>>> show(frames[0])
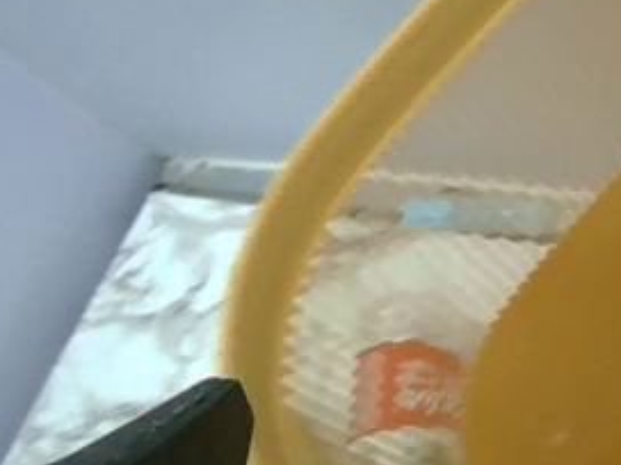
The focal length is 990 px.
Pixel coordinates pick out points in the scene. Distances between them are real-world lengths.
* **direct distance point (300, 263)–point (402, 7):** 26.1 cm
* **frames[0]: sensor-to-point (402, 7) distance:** 50.9 cm
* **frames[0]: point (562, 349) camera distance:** 34.8 cm
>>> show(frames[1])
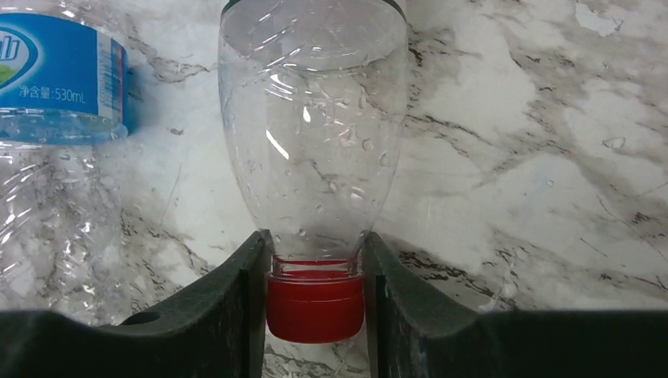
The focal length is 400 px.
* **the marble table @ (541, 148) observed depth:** 14.2 cm
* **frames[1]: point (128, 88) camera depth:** 20.9 cm
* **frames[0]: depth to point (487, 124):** 30.1 cm
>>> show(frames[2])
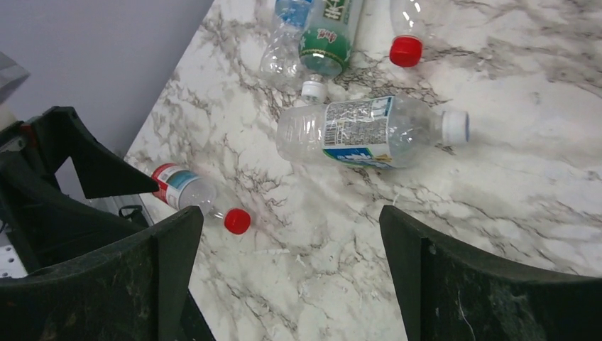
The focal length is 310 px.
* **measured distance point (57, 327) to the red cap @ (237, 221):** 33.2 cm
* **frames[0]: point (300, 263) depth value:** 28.3 cm
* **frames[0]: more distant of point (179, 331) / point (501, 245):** point (179, 331)
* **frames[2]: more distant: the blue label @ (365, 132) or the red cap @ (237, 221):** the red cap
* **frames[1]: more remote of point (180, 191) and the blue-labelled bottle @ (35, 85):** point (180, 191)
